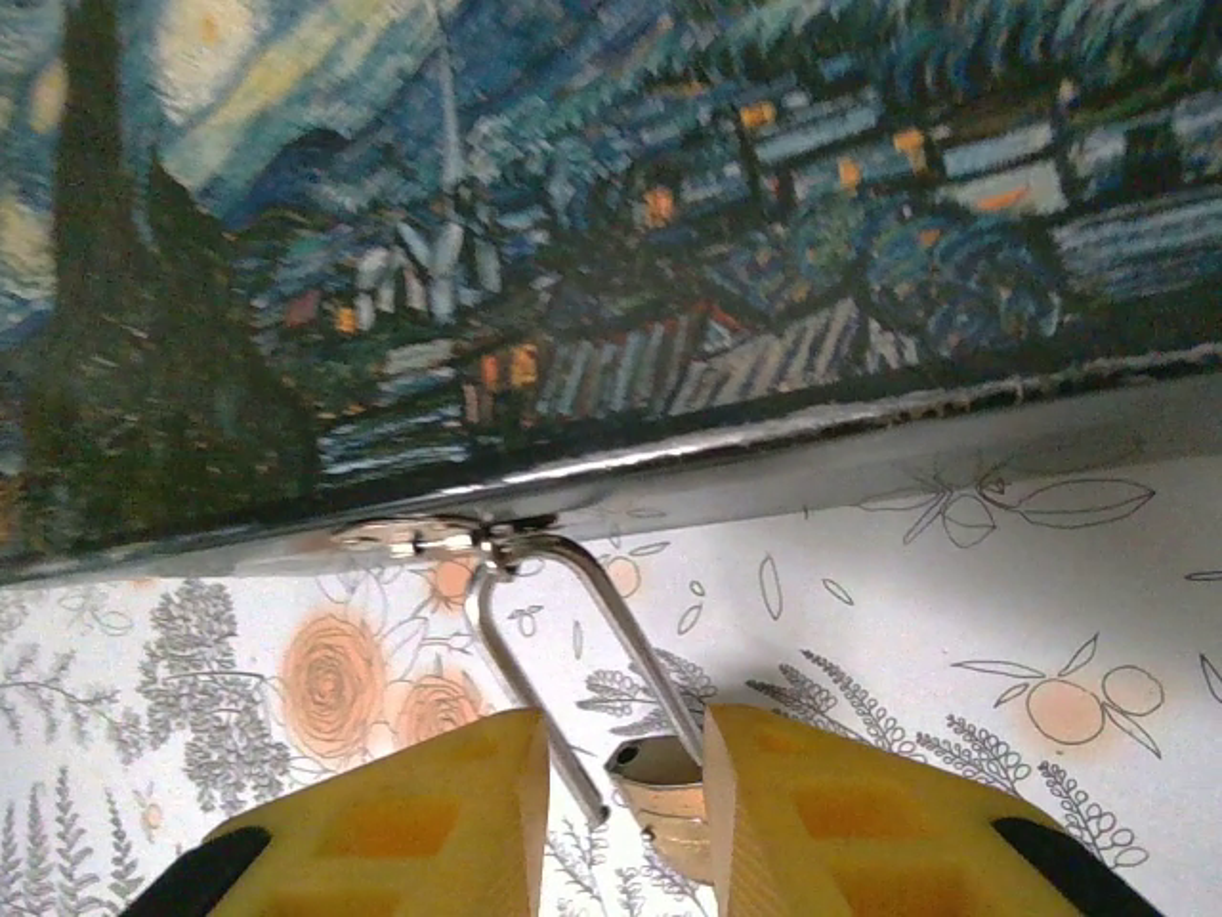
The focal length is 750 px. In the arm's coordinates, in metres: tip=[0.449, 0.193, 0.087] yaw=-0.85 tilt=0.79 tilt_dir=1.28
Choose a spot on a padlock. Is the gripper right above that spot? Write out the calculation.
Padlock: pixel (663, 788)
Going straight down, the gripper lands at: (778, 690)
Gap right in the picture ~ -0.017 m
Gap up in the picture ~ -0.016 m
Picture right, in the arm's axes = (cos(yaw), sin(yaw)) = (cos(-0.85), sin(-0.85)) = (0.660, -0.751)
Picture up, in the arm's axes = (-sin(yaw), cos(yaw)) = (0.751, 0.660)
Move = gap right * picture right + gap up * picture up = -0.017 * (0.660, -0.751) + (-0.016) * (0.751, 0.660) = (-0.023, 0.002) m
Target = tip + move = (0.449, 0.193) + (-0.023, 0.002) = (0.426, 0.195) m
Distance to move = sqrt((-0.023)**2 + 0.002**2) = 0.023 m
Lined up (within 0.02 m)? 0.023 >= 0.02, so no
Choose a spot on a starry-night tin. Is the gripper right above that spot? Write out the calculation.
Starry-night tin: pixel (571, 190)
Going straight down, the gripper lands at: (778, 690)
Gap right in the picture ~ 0.005 m (measured in the arm's xy plane; from this camera angle, the point appears left of the landing spot)
Gap up in the picture ~ 0.063 m
Picture right, in the arm's axes = (cos(yaw), sin(yaw)) = (cos(-0.85), sin(-0.85)) = (0.660, -0.751)
Picture up, in the arm's axes = (-sin(yaw), cos(yaw)) = (0.751, 0.660)
Move = gap right * picture right + gap up * picture up = 0.005 * (0.660, -0.751) + 0.063 * (0.751, 0.660) = (0.051, 0.038) m
Target = tip + move = (0.449, 0.193) + (0.051, 0.038) = (0.500, 0.231) m
Distance to move = sqrt(0.051**2 + 0.038**2) = 0.064 m
Lined up (within 0.02 m)? 0.064 >= 0.02, so no
